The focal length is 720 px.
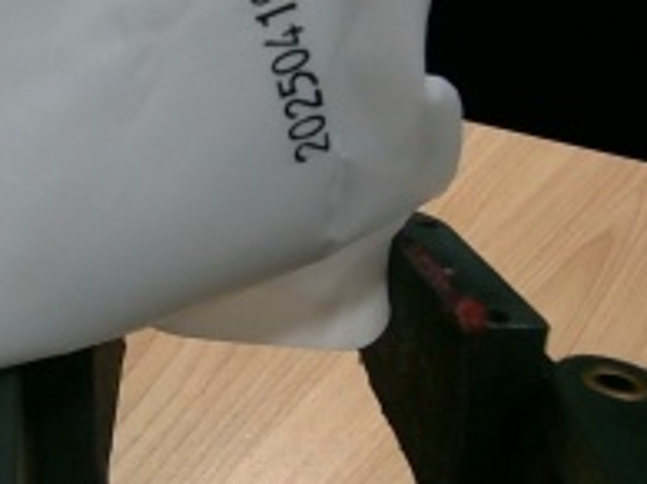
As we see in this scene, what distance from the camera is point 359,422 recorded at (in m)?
0.245

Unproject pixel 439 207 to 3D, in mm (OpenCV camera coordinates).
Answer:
(54, -17, 368)

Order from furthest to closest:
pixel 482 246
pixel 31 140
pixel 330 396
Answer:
1. pixel 482 246
2. pixel 330 396
3. pixel 31 140

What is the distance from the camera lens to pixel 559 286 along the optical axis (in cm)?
31.8

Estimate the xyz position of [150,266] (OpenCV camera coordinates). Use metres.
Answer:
(-0.014, 0.002, 0.058)

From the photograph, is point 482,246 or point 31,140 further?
point 482,246

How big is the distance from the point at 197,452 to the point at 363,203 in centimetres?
18.2

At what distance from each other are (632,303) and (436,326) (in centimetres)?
25.9

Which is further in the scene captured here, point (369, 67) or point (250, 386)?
point (250, 386)

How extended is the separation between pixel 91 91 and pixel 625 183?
1.249 ft

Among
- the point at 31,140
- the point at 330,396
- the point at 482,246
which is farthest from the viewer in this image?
the point at 482,246

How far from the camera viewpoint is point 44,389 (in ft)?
0.207

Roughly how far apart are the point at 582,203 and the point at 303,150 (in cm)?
34.0

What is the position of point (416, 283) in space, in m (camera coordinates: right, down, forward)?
(0.009, 0.004, 0.081)

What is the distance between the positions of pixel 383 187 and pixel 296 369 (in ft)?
0.669

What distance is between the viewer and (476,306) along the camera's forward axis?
74 millimetres

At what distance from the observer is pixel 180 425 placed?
236 millimetres

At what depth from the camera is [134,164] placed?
5.5 cm

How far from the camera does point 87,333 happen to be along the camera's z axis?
0.060 meters

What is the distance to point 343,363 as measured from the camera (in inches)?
10.58

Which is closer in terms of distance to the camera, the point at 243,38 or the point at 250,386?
the point at 243,38

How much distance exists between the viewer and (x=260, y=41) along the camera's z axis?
0.056 metres
